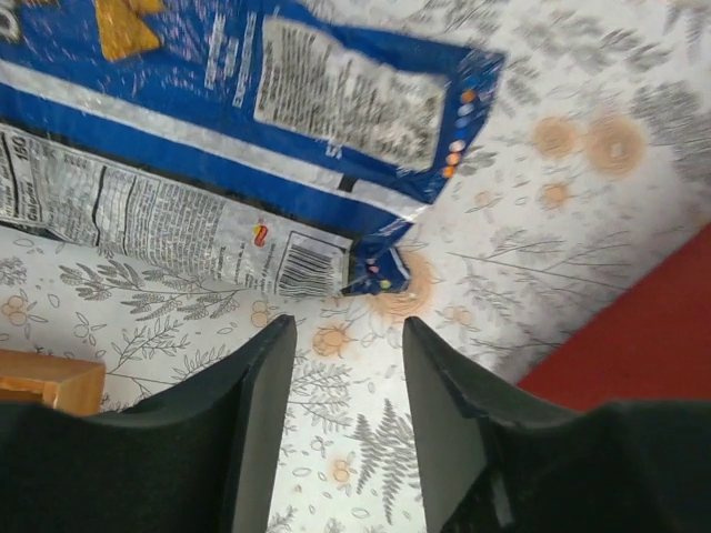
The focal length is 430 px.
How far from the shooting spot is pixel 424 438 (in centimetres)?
11.1

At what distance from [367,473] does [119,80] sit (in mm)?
259

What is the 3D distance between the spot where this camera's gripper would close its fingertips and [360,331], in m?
0.122

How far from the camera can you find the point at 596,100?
0.285 m

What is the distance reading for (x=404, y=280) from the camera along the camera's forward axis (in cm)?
25.2

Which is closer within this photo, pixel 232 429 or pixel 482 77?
pixel 232 429

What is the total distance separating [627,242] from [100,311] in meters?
0.338

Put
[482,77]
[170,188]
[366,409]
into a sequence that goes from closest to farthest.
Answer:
[482,77], [170,188], [366,409]

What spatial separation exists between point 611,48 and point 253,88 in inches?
9.52

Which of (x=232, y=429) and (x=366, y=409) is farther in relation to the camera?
(x=366, y=409)

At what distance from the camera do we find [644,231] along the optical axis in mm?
286

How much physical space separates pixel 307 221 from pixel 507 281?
137 mm

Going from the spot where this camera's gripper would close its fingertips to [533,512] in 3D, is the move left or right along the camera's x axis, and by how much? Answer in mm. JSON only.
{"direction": "right", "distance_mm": 25}

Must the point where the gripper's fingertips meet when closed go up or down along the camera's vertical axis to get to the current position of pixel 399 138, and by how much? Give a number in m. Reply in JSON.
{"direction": "up", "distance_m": 0.083}

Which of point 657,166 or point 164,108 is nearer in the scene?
point 164,108

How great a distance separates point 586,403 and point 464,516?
173 millimetres

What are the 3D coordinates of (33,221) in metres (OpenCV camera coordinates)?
(-0.180, -0.028, 0.236)

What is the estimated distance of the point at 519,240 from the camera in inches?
10.98

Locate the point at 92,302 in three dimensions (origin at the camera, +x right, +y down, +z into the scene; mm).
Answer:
(-160, 18, 257)

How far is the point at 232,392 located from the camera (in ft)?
0.277

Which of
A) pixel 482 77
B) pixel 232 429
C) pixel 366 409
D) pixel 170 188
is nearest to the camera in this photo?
pixel 232 429

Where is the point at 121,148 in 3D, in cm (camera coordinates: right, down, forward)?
(-12.2, -6.4, 22.0)

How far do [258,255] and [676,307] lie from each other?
0.232 meters

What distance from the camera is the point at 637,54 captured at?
288mm

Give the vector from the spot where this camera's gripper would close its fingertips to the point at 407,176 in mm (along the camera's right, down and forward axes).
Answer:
(28, -66, 62)

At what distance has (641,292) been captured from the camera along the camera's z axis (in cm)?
27.1

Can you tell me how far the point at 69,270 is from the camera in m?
0.256
